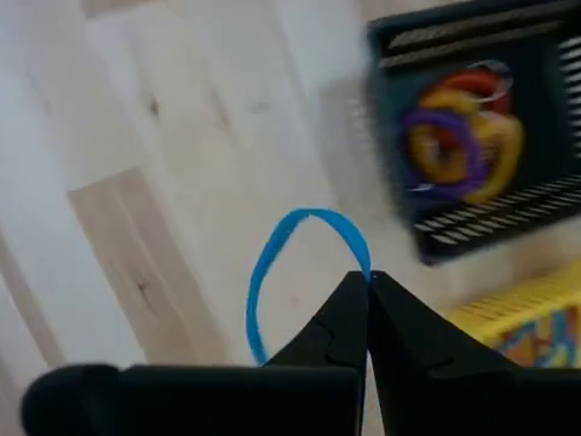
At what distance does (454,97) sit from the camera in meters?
0.21

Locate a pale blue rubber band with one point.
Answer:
(270, 260)

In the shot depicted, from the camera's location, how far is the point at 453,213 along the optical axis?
0.726 ft

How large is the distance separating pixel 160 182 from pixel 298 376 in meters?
0.20

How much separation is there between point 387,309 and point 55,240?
0.19 m

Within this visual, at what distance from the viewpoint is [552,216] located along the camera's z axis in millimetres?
185

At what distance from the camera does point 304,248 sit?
0.23m

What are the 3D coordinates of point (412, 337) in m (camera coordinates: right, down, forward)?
(0.021, 0.020, 0.065)

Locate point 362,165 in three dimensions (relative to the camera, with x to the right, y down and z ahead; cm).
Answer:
(4.2, -3.1, 22.6)

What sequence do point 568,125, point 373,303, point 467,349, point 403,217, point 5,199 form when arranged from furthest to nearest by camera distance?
point 568,125 → point 5,199 → point 403,217 → point 373,303 → point 467,349

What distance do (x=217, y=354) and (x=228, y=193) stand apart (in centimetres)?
9.0

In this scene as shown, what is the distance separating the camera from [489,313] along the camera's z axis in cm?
20.5

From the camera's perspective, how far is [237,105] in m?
0.22

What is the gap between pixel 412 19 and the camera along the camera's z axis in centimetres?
16.7

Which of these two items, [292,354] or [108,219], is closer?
[292,354]

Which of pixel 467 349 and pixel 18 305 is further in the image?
pixel 18 305

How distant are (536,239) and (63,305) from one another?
0.28m

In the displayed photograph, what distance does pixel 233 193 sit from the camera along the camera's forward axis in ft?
0.72
